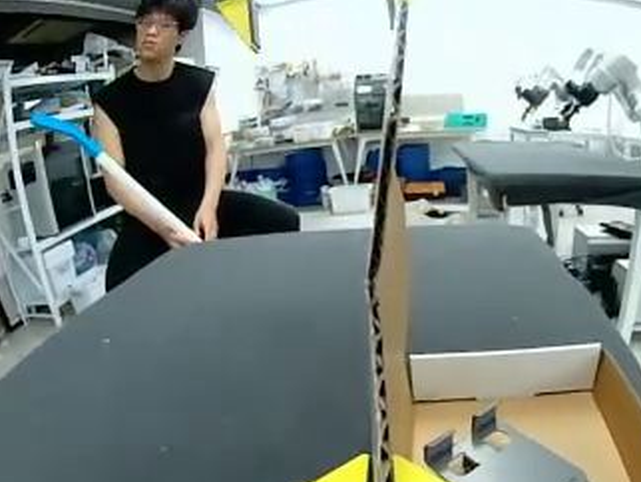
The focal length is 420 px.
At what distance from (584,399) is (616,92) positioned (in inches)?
54.99

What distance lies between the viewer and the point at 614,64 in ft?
3.52

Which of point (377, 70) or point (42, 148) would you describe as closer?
point (42, 148)

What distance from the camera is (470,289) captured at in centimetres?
43.5

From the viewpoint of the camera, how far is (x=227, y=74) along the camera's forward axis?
486.6 centimetres

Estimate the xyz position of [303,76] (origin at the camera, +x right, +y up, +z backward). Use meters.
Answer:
(-0.252, 1.995, -4.843)

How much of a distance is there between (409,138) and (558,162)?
3241 millimetres

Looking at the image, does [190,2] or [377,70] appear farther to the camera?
[377,70]

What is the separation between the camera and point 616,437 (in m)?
0.19

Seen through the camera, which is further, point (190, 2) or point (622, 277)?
point (622, 277)

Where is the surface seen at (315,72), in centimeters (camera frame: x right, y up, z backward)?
(-11.2, 202.8, -479.1)

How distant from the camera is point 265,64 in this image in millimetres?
4907

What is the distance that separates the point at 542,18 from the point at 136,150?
4.62 meters

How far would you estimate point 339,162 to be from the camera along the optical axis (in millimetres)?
4651

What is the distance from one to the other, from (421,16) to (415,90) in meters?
0.91

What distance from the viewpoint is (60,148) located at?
2.73 m

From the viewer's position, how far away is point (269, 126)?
4.84 m

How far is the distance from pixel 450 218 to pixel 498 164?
0.88 m

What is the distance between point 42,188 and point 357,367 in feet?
9.84

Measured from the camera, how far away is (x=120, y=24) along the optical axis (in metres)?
4.16

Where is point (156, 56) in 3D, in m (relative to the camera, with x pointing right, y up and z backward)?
(-0.472, 0.528, -1.048)

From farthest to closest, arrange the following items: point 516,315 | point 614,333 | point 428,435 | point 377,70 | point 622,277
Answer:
point 377,70 > point 622,277 > point 516,315 > point 614,333 > point 428,435

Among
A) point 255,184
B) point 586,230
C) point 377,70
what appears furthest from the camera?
point 377,70
